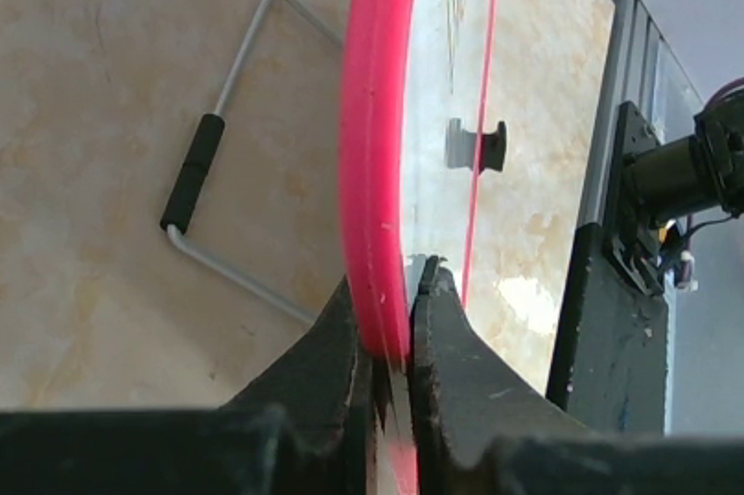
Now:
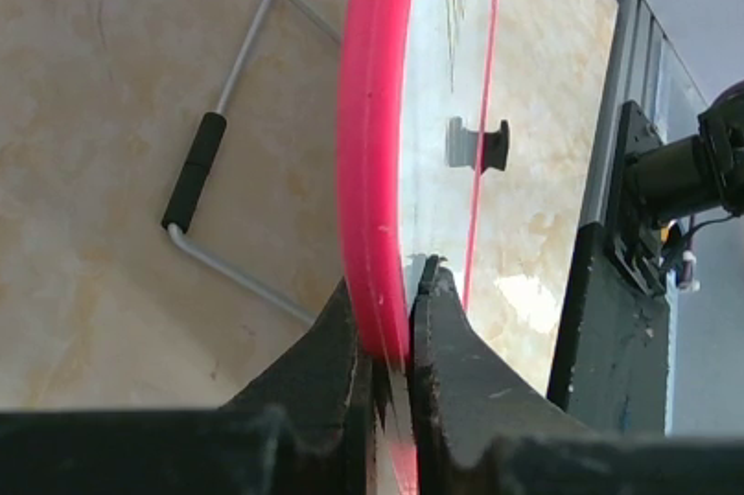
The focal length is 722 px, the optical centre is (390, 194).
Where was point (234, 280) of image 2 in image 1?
[233, 281]
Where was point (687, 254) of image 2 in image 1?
[686, 254]
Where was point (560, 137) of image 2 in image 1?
[558, 137]
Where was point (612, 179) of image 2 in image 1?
[610, 179]
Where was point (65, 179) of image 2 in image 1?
[64, 180]
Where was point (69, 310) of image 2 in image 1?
[68, 311]
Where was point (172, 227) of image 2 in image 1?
[170, 228]
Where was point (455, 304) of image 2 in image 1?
on the gripper
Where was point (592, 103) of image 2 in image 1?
[589, 104]
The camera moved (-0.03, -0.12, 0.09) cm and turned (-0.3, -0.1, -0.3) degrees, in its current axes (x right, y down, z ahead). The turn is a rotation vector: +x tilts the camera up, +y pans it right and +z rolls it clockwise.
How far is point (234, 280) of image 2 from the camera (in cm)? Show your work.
Same point in image 1: (233, 281)
Lens distortion: small
With the camera's turn undone = (233, 281) rotated by (0.3, 0.1, 0.3) degrees = (234, 276)
Parallax in y = 276 - 280 = -4 px, too small to triangulate
Depth ≈ 27.6 cm
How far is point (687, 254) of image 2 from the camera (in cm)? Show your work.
Same point in image 1: (686, 254)
Lens distortion: small
With the camera's turn undone = (686, 254) rotated by (0.3, 0.1, 0.3) degrees = (687, 252)
Parallax in y = 252 - 254 = -2 px, too small to triangulate
Depth ≈ 63.1 cm
